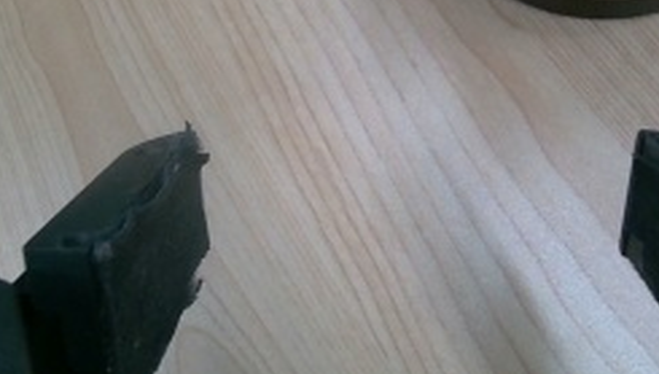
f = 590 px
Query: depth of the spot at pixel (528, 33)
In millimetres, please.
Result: I'd say 174 millimeters.
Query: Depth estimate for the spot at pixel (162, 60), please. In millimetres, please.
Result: 195 millimeters, roughly.
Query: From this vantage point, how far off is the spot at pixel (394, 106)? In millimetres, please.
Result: About 175 millimeters.
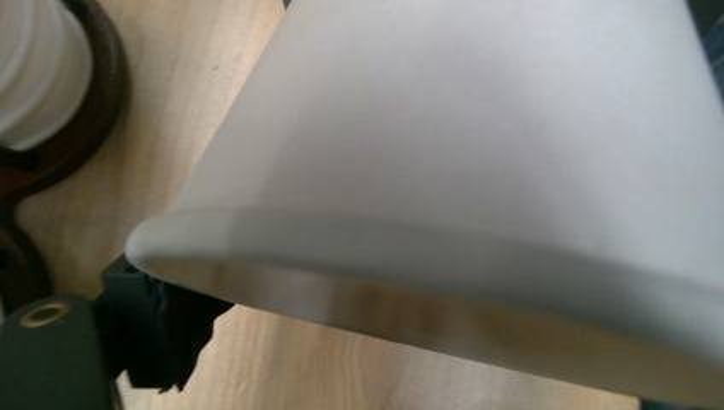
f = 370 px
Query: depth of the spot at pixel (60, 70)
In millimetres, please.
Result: I'd say 132 millimeters.
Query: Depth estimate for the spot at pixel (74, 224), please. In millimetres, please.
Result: 150 millimeters, roughly.
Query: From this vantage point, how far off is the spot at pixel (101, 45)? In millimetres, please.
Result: About 152 millimeters.
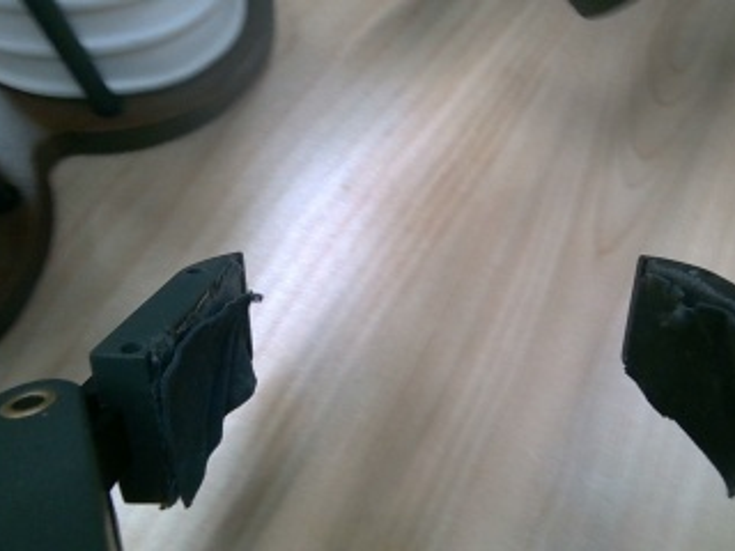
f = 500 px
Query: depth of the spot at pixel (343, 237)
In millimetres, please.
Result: I'd say 152 millimeters.
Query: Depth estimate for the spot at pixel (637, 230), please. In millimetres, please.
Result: 164 millimeters, roughly.
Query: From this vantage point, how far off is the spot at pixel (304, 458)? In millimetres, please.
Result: About 128 millimeters.
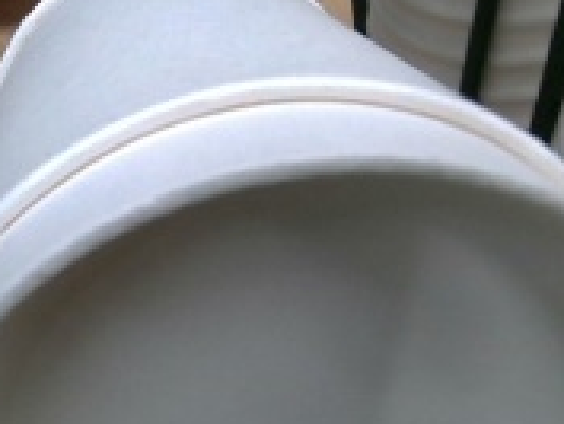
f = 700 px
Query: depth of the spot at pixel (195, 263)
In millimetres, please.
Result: I'd say 60 millimeters.
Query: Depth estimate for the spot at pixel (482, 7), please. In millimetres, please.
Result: 209 millimeters, roughly.
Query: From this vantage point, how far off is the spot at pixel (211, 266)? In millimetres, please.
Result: About 61 millimeters.
